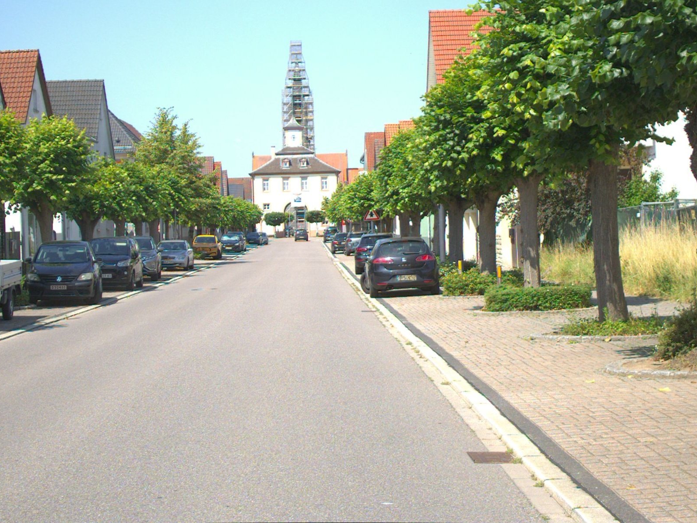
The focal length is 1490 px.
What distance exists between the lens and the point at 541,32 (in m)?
18.2

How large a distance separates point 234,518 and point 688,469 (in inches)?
120

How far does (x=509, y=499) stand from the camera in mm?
8835

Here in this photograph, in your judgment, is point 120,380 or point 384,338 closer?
point 120,380

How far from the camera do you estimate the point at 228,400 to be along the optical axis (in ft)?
45.4

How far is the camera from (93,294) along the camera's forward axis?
36127mm

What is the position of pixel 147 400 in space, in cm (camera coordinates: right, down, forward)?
(-187, 129, 1385)

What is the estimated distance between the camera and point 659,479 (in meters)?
9.09

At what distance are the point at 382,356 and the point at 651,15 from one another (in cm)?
674

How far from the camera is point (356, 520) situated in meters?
8.13

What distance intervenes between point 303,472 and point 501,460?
4.84 ft

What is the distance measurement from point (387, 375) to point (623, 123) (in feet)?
12.0

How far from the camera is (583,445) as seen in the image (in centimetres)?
1061

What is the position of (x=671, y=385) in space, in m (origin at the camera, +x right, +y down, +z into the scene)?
(2.95, 1.13, 13.69)

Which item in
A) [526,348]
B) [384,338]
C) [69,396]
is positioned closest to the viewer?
[69,396]

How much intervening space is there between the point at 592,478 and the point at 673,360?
21.6 ft

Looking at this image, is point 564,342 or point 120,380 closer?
point 120,380

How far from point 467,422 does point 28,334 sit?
48.9 feet

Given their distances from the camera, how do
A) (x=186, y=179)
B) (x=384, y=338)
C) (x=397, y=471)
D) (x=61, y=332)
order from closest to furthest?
(x=397, y=471)
(x=384, y=338)
(x=61, y=332)
(x=186, y=179)

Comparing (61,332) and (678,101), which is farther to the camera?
(61,332)

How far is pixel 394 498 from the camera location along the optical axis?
881 cm

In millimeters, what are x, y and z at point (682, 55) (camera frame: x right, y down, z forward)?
(2947, -1801, 13197)

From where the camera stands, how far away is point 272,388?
1493 cm
